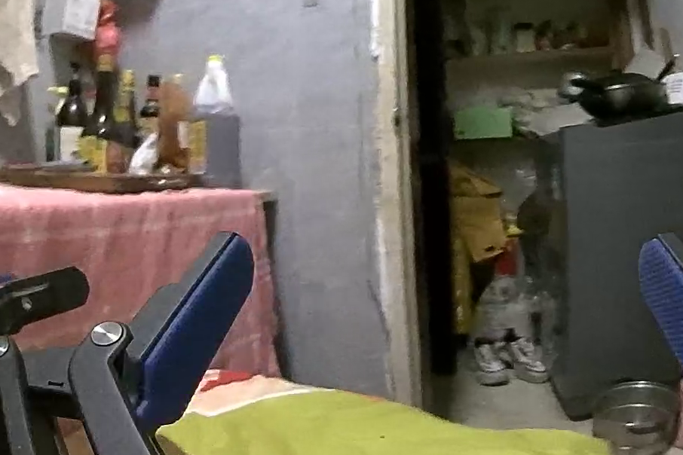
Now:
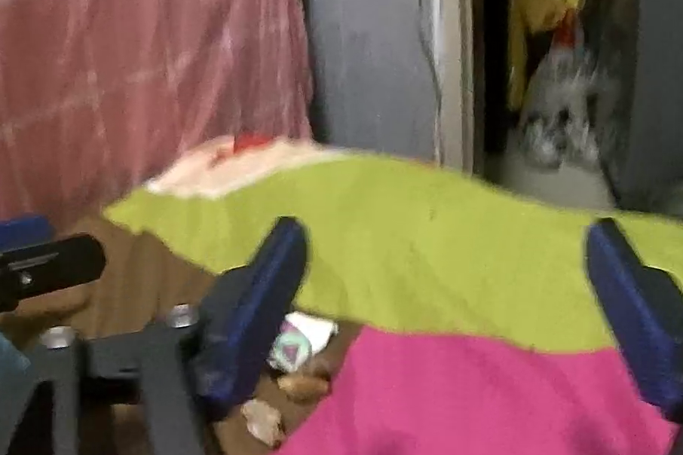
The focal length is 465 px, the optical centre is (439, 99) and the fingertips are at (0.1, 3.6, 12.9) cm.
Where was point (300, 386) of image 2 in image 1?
out of view
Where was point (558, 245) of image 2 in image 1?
out of view
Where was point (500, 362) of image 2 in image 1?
out of view
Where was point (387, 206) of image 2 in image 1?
[347, 425]
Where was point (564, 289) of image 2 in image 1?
out of view
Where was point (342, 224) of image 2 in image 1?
[315, 437]
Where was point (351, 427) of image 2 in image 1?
out of view
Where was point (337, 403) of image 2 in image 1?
out of view
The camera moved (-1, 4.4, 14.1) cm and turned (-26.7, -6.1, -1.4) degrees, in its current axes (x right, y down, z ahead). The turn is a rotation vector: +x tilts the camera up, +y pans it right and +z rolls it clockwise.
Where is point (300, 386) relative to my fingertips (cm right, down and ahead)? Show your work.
Match in image 1: out of view, so can't triangulate
Estimated depth: about 18.4 cm
Right of the camera: about -6.6 cm
Down from the camera: about 13.7 cm
Offset = (right, down, depth) - fingertips = (-6.6, 13.7, 18.4) - (0.1, 3.6, 12.9) = (-6.7, 10.1, 5.5) cm
Would the fingertips close on that exact spot? no
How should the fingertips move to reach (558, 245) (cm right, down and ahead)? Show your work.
Match in image 1: out of view, so can't triangulate
Estimated depth: about 27.6 cm
Right of the camera: about 7.5 cm
Down from the camera: about 9.2 cm
Offset = (right, down, depth) - fingertips = (7.5, 9.2, 27.6) - (0.1, 3.6, 12.9) = (7.4, 5.6, 14.7) cm
Would the fingertips close on that exact spot? no
